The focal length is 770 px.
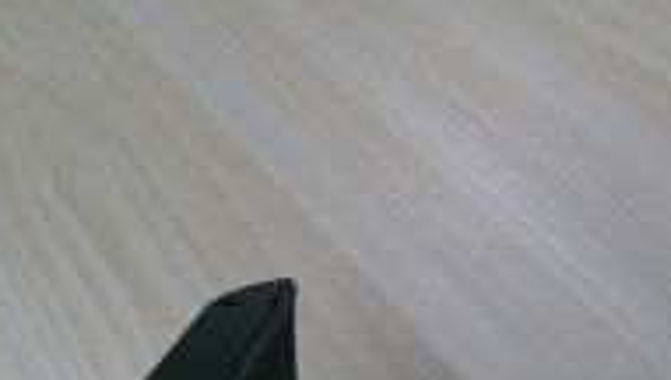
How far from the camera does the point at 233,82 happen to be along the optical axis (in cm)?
20.3

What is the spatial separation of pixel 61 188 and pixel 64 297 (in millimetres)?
32

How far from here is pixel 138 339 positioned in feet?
0.54

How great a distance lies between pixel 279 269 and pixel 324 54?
63 millimetres

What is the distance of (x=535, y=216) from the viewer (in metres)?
0.16

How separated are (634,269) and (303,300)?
67 mm

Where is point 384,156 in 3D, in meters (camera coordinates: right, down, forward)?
(0.012, -0.007, 0.176)

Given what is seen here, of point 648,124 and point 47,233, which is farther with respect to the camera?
point 47,233

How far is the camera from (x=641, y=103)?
16.7cm

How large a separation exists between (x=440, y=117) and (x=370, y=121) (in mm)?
17

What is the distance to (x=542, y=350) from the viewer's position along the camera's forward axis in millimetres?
139

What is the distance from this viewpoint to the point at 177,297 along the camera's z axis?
16.8 cm

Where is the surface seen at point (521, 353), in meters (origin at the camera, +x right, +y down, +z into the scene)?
(0.035, 0.031, 0.140)

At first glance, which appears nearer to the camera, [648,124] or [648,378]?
[648,378]

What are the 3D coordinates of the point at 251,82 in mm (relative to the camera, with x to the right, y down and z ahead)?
(-20, -26, 201)

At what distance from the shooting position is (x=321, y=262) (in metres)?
0.16

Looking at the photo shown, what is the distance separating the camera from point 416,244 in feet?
0.53

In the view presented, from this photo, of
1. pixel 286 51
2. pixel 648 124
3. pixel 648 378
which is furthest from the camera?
pixel 286 51

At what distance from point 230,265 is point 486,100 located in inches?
2.75

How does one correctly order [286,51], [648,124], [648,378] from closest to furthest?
[648,378], [648,124], [286,51]

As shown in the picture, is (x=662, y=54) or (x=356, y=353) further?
(x=662, y=54)

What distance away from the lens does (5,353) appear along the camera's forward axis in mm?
170
